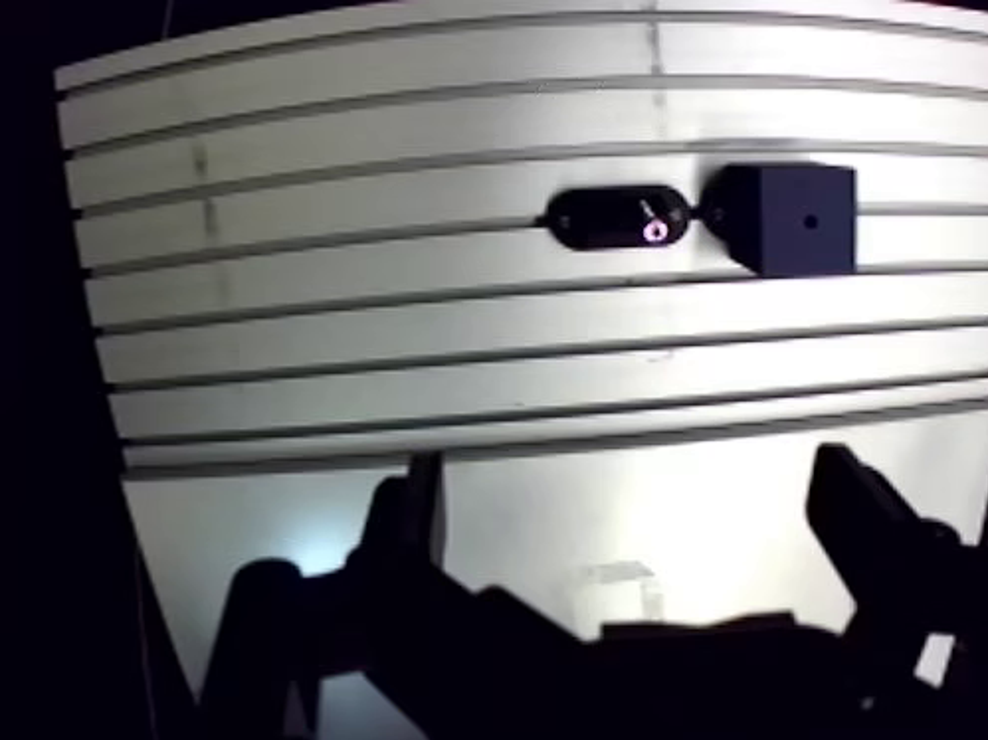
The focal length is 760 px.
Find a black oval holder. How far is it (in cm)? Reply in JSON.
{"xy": [600, 214], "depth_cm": 53.1}
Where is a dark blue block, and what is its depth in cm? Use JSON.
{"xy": [777, 240], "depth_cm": 48.5}
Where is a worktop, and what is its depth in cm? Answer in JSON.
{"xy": [454, 359], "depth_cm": 58.6}
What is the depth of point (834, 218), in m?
0.480
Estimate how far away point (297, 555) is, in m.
0.620
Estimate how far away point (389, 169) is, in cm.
54.2
